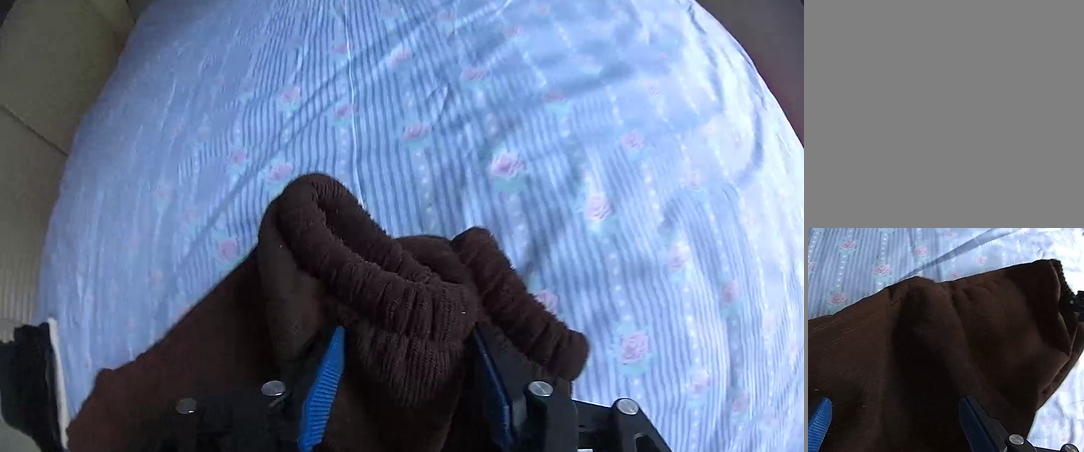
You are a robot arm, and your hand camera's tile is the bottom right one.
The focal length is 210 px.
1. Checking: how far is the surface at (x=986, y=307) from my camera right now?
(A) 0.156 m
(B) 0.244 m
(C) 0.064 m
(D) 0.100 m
B
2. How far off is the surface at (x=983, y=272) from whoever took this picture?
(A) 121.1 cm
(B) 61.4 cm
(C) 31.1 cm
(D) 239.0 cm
C
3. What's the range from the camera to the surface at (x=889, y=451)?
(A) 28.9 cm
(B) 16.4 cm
B
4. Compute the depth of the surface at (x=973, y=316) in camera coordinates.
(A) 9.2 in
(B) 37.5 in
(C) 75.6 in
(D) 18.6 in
A
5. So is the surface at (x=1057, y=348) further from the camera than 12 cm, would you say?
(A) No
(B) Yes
B
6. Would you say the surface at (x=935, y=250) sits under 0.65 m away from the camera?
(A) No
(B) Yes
B
